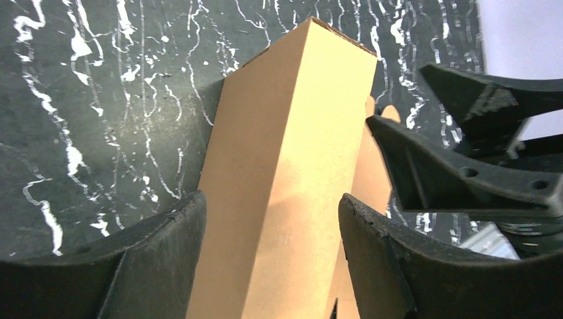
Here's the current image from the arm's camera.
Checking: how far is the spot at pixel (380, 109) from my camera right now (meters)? Approx. 0.452 metres
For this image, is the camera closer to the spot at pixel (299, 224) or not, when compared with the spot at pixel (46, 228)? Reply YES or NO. YES
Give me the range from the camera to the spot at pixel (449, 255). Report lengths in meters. Approx. 0.068 metres
